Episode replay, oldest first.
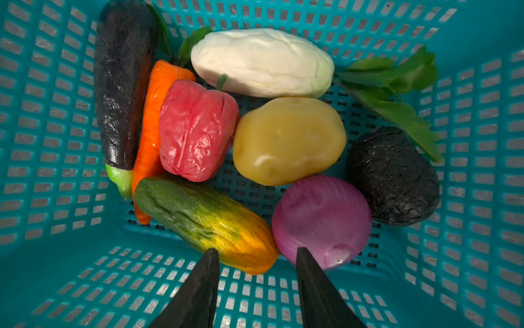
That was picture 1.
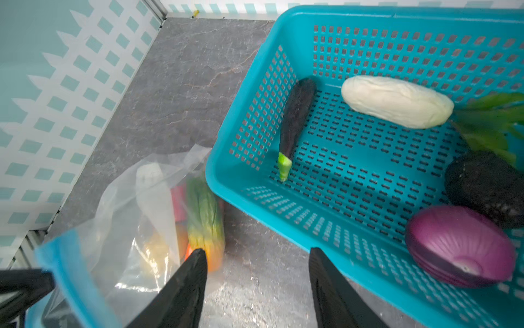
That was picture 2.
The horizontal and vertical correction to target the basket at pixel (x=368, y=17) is 5.3 inches right and 5.0 inches up.
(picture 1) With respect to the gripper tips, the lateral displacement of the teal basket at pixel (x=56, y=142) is 6.3 inches left.
